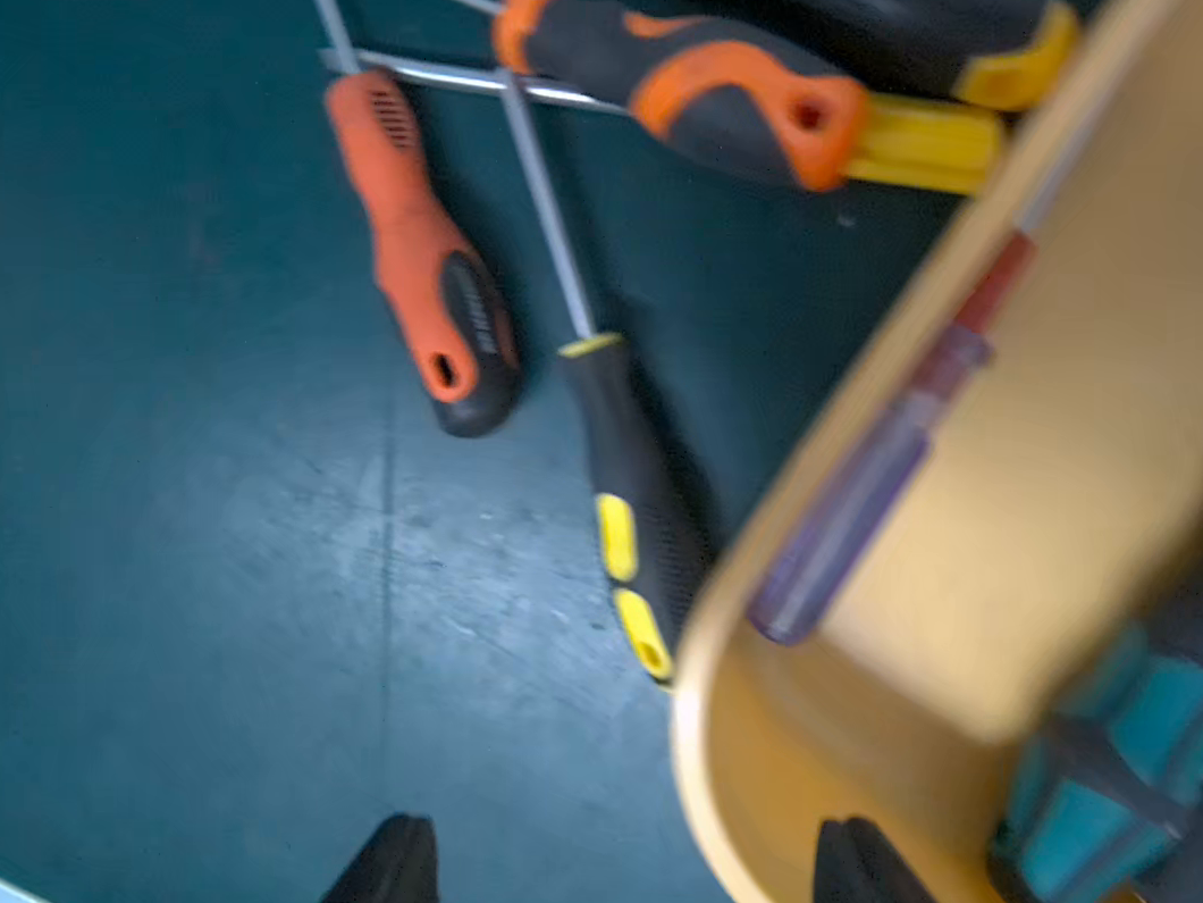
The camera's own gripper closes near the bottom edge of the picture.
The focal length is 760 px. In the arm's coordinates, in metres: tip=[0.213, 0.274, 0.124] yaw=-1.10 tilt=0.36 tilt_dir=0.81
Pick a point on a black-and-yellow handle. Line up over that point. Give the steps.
Black-and-yellow handle: pixel (649, 534)
Going straight down, the gripper lands at: (661, 608)
Error right in the picture ≈ -0.003 m
Error up in the picture ≈ 0.017 m
Picture right, in the arm's axes = (cos(yaw), sin(yaw)) = (cos(-1.10), sin(-1.10)) = (0.454, -0.891)
Picture up, in the arm's axes = (-sin(yaw), cos(yaw)) = (0.891, 0.454)
Move = error right · picture right + error up · picture up = -0.003 · (0.454, -0.891) + 0.017 · (0.891, 0.454) = (0.014, 0.010) m
New position = tip + move = (0.213, 0.274) + (0.014, 0.010) = (0.227, 0.284) m
Distance to move = √(0.014² + 0.010²) = 0.017 m
Lined up already (within 0.02 m)? 0.017 < 0.02, so yes
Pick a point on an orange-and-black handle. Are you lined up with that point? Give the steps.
Orange-and-black handle: pixel (430, 273)
Going straight down, the gripper lands at: (661, 608)
Error right in the picture ≈ -0.058 m
Error up in the picture ≈ 0.077 m
Picture right, in the arm's axes = (cos(yaw), sin(yaw)) = (cos(-1.10), sin(-1.10)) = (0.454, -0.891)
Picture up, in the arm's axes = (-sin(yaw), cos(yaw)) = (0.891, 0.454)
Move = error right · picture right + error up · picture up = -0.058 · (0.454, -0.891) + 0.077 · (0.891, 0.454) = (0.042, 0.087) m
New position = tip + move = (0.213, 0.274) + (0.042, 0.087) = (0.255, 0.361) m
Distance to move = √(0.042² + 0.087²) = 0.097 m
Lined up (within 0.02 m)? 0.097 ≥ 0.02, so no
